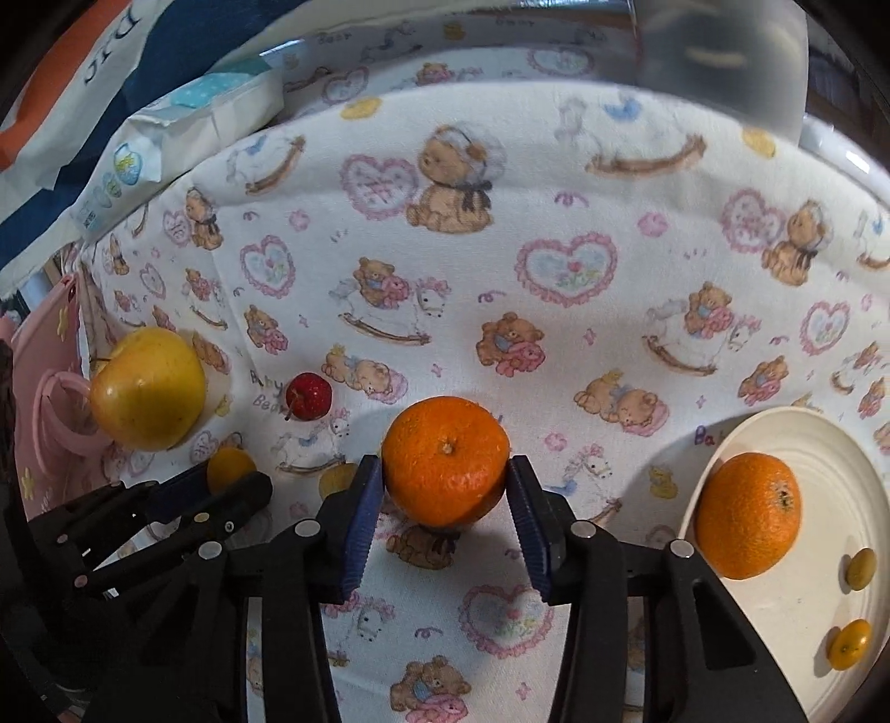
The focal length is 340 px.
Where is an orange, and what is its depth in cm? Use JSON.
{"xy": [446, 450], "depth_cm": 11.7}
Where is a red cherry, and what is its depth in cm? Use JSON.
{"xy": [307, 395], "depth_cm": 17.0}
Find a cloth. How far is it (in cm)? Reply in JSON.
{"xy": [638, 212], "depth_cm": 8.7}
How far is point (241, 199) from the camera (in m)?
0.12
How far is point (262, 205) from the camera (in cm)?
11.7
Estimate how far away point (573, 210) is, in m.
0.09
